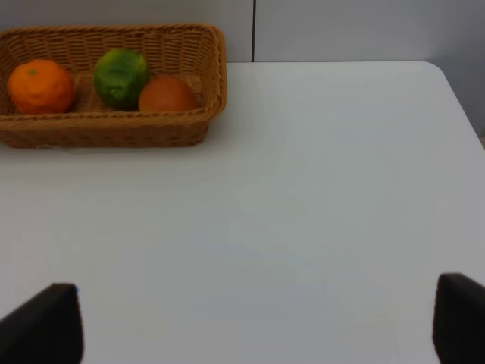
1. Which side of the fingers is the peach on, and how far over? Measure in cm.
left 8.8
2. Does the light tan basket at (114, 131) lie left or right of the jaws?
left
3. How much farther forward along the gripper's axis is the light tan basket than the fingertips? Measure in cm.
40.3
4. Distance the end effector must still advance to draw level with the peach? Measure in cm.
43.3
